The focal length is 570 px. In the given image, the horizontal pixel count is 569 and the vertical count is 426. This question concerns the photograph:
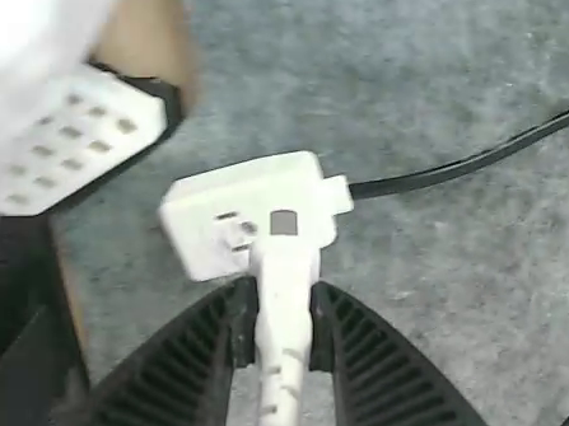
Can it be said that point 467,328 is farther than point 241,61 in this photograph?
Yes

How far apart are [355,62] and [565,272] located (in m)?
0.104

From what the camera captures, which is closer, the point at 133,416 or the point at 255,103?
the point at 133,416

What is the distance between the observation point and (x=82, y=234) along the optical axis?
20.0 cm

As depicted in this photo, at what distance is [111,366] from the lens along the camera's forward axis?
8.84 inches

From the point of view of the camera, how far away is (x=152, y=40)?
0.574 ft

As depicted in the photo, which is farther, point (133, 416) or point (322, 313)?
point (322, 313)

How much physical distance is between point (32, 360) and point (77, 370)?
0.081 feet

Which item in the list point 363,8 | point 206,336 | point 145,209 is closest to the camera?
point 206,336

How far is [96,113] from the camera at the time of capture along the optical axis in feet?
0.549

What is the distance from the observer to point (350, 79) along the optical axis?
17.1 cm

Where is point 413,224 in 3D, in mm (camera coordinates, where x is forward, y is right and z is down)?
(190, 43, 4)

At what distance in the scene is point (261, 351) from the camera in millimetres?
118

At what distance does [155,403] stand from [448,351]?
14.5 cm

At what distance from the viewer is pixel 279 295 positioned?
12.4 cm

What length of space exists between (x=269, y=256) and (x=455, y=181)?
0.081 m

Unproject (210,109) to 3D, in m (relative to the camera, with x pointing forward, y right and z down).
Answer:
(0.177, -0.022, -0.032)

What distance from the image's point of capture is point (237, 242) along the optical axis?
0.175 m

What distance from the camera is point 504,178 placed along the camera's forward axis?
0.181 m

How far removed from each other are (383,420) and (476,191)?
0.113 metres

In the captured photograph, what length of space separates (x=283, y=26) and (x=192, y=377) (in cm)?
10.6

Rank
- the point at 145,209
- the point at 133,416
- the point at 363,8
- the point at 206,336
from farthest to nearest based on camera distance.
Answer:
the point at 145,209
the point at 363,8
the point at 206,336
the point at 133,416

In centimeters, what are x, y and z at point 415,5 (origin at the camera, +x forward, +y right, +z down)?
(16.0, 3.7, -5.9)
